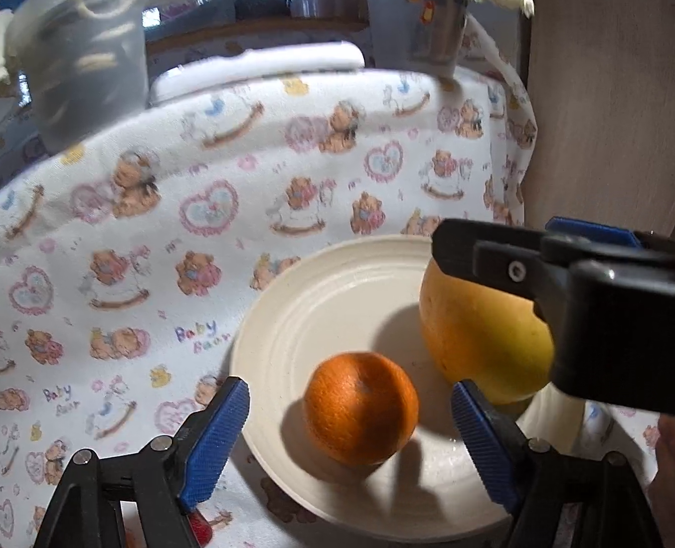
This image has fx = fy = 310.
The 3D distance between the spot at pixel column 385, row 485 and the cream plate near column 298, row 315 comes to 11.4 centimetres.
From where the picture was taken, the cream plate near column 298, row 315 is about 19.1 centimetres away.
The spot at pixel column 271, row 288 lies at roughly 18.8 centimetres from the camera.
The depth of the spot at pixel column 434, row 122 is 22.3 centimetres.
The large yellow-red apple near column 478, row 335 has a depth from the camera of 11.1 centimetres.
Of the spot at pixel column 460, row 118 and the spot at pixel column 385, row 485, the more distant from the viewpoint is the spot at pixel column 460, row 118.
